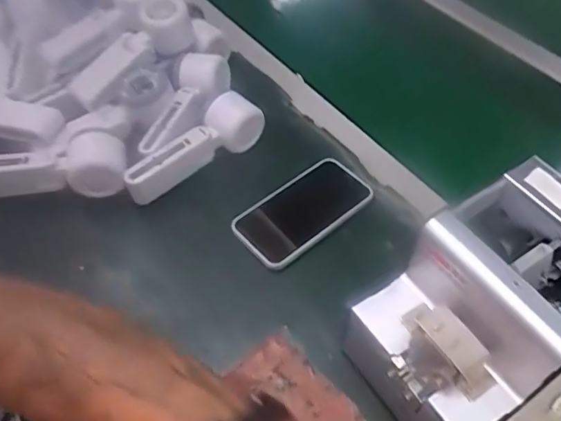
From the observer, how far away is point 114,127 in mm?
550

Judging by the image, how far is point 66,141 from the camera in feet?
1.731

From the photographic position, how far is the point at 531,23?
1151 millimetres

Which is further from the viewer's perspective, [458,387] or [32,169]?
[32,169]

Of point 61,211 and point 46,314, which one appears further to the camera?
point 61,211

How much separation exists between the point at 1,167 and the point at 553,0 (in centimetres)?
112.1

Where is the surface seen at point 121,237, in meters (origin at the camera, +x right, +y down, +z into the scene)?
(-0.166, 0.029, 0.543)

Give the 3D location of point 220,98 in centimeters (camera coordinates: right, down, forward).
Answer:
(-6.5, -12.2, 56.1)

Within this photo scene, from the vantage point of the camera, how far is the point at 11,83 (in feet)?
1.850

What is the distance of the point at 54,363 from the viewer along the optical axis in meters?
0.289

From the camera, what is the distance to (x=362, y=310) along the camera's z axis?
0.387 metres

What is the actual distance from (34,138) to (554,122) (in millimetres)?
856

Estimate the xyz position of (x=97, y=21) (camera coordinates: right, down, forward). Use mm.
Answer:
(-202, -209, 578)

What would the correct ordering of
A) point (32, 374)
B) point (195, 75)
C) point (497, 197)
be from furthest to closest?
1. point (195, 75)
2. point (497, 197)
3. point (32, 374)

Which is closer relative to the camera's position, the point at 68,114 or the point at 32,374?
the point at 32,374

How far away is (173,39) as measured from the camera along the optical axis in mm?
564

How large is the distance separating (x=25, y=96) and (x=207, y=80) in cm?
19.2

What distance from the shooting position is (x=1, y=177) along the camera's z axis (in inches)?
20.10

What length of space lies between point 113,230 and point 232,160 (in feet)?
0.474

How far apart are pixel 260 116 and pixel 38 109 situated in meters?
0.232

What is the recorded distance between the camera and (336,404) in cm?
37.9

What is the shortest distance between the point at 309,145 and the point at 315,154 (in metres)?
0.013

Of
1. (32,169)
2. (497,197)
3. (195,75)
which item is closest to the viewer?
(497,197)
